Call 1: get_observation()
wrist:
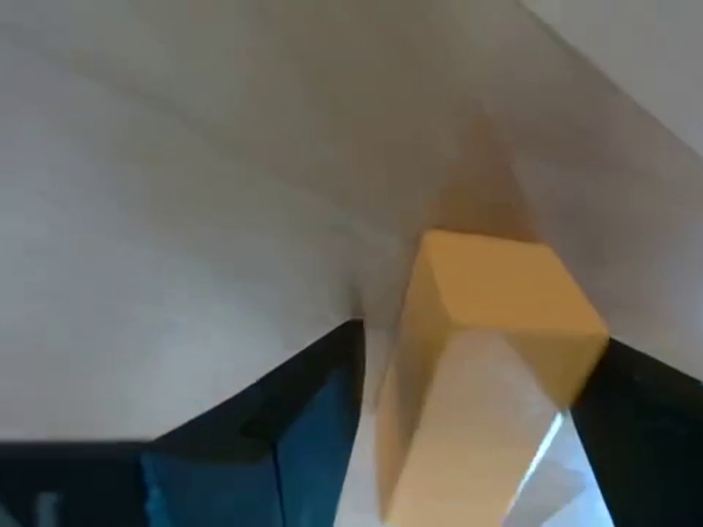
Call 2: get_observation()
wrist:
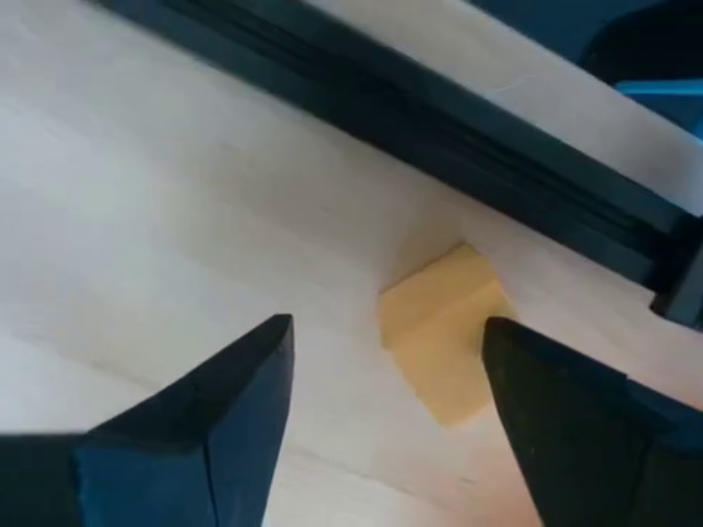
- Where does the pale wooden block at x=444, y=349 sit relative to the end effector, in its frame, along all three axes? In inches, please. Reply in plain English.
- Estimate: 0.4 inches to the right, 0.0 inches down and 0.0 inches back.
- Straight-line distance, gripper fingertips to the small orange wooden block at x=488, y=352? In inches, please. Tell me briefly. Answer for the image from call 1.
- Looks like 1.2 inches.
